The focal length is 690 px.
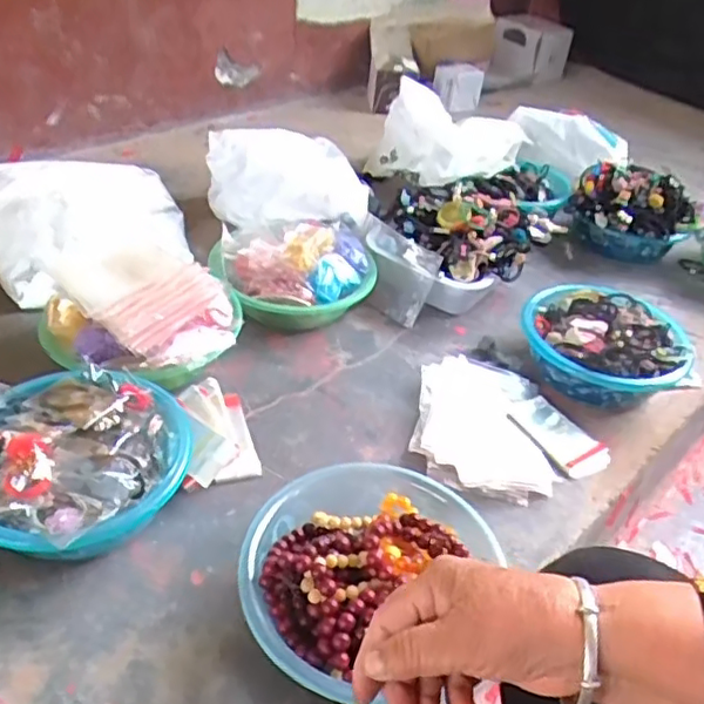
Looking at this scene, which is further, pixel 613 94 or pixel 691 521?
pixel 613 94

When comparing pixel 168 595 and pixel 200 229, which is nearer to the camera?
pixel 168 595

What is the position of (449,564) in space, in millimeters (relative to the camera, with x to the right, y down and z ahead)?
(51, 111, 360)

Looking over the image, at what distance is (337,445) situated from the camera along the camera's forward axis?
83.0cm

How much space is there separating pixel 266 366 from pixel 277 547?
0.336 meters

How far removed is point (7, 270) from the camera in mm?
944

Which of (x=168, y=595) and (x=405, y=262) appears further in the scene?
(x=405, y=262)

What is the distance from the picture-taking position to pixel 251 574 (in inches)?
23.56

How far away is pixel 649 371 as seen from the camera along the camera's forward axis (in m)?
0.877

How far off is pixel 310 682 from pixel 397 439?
1.140 ft

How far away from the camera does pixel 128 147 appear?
1505mm

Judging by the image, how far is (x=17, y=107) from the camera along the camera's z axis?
1.296m

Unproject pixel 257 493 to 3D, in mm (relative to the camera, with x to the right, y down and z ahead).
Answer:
(-103, 154, 748)

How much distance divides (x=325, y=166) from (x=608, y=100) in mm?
1375

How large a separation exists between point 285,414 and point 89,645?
0.339 meters

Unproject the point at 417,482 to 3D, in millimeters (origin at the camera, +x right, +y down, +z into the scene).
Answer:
(68, 136, 713)

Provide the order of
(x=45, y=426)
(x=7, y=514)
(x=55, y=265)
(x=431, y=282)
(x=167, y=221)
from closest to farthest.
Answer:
(x=7, y=514) → (x=45, y=426) → (x=55, y=265) → (x=431, y=282) → (x=167, y=221)

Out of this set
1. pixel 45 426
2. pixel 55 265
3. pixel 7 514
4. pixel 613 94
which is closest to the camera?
pixel 7 514

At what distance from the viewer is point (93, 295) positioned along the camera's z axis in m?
0.940

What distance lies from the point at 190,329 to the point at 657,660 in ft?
2.108

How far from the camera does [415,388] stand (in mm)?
921

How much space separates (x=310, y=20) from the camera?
73.14 inches

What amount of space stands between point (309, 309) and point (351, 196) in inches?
13.05
